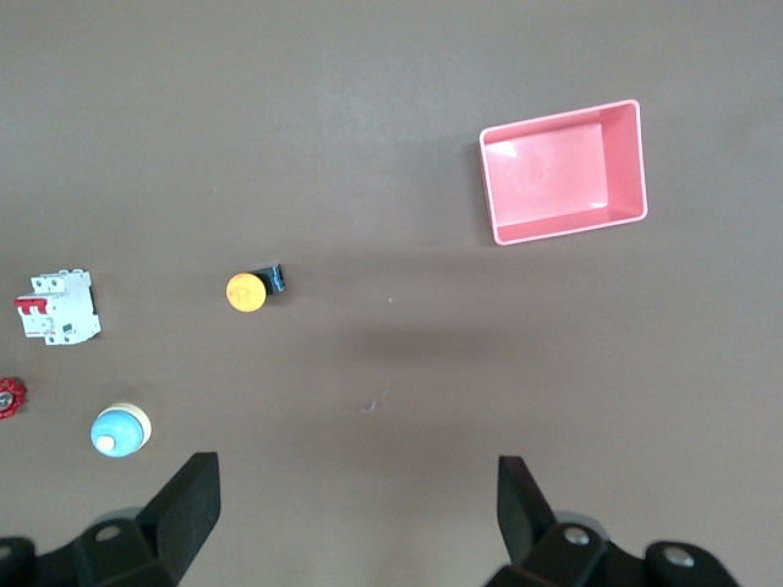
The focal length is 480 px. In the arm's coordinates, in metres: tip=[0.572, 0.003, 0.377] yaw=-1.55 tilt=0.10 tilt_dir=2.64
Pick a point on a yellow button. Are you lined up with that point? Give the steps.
Yellow button: pixel (246, 292)
Spot straight below the gripper: (398, 280)
Offset right in the image ≈ -0.147 m
Offset up in the image ≈ 0.002 m
Image right, in the arm's axes = (cos(yaw), sin(yaw)) = (cos(-1.55), sin(-1.55)) = (0.021, -1.000)
Image up, in the arm's axes = (-sin(yaw), cos(yaw)) = (1.000, 0.021)
Move = offset right · image right + offset up · image up = -0.147 · (0.021, -1.000) + 0.002 · (1.000, 0.021) = (-0.001, 0.147) m
New position = tip + move = (0.572, 0.003) + (-0.001, 0.147) = (0.571, 0.150) m
Distance to move = √((-0.001)² + 0.147²) = 0.147 m
Lined up (within 0.02 m)? 0.147 ≥ 0.02, so no
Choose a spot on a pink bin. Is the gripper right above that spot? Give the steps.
Pink bin: pixel (564, 174)
Spot straight below the gripper: (398, 280)
Offset right in the image ≈ 0.178 m
Offset up in the image ≈ 0.115 m
Image right, in the arm's axes = (cos(yaw), sin(yaw)) = (cos(-1.55), sin(-1.55)) = (0.021, -1.000)
Image up, in the arm's axes = (-sin(yaw), cos(yaw)) = (1.000, 0.021)
Move = offset right · image right + offset up · image up = 0.178 · (0.021, -1.000) + 0.115 · (1.000, 0.021) = (0.119, -0.176) m
New position = tip + move = (0.572, 0.003) + (0.119, -0.176) = (0.691, -0.173) m
Distance to move = √(0.119² + (-0.176)²) = 0.212 m
Lined up (within 0.02 m)? 0.212 ≥ 0.02, so no
